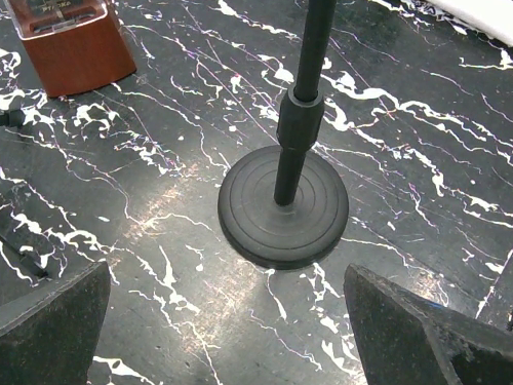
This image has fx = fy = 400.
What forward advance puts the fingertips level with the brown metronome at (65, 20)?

roughly 27.4 centimeters

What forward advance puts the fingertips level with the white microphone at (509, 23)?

roughly 32.1 centimeters

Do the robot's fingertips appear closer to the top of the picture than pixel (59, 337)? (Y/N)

Y

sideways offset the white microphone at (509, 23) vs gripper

right: 27.5 centimeters

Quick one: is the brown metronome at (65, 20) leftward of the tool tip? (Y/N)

Y

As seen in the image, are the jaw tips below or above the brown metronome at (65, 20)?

below

